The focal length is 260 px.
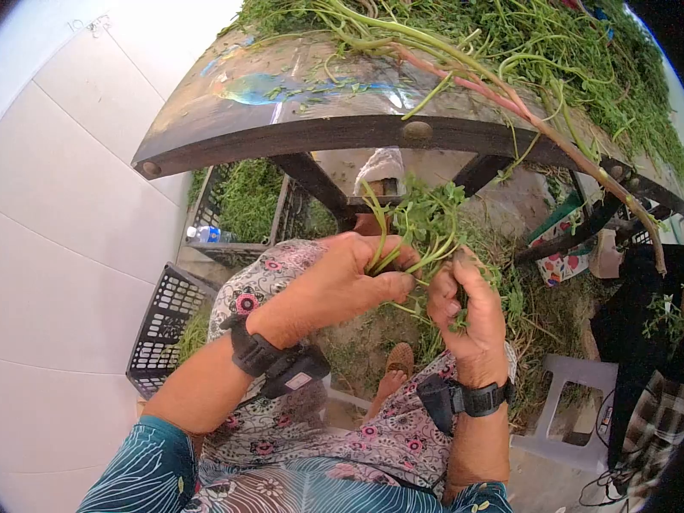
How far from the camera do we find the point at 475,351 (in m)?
0.218

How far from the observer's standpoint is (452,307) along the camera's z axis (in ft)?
0.735

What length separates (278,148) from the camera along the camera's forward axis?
10.39 inches

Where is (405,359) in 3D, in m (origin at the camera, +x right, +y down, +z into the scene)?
(0.214, 0.335, 0.798)

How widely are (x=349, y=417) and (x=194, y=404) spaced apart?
0.749m

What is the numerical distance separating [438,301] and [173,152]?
0.339m

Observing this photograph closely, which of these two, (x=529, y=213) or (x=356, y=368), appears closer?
(x=356, y=368)

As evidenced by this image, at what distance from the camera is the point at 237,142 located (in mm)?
250

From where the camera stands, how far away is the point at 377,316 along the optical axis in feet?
2.913

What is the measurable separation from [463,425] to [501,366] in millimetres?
84

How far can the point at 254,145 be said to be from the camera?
257 mm

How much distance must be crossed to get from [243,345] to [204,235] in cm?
75.2

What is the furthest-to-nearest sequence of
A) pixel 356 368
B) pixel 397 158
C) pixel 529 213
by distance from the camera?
pixel 529 213 → pixel 356 368 → pixel 397 158

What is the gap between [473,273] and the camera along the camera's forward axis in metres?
0.211

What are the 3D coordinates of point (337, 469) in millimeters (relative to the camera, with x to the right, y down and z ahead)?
(0, 254, 237)

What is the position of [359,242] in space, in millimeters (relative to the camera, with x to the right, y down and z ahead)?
(14, -11, 211)

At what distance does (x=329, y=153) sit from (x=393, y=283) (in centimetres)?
103.0

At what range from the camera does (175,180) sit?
105.3cm

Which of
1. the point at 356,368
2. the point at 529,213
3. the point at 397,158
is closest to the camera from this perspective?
the point at 397,158

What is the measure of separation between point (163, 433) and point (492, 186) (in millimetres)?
1222

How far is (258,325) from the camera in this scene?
19.4cm
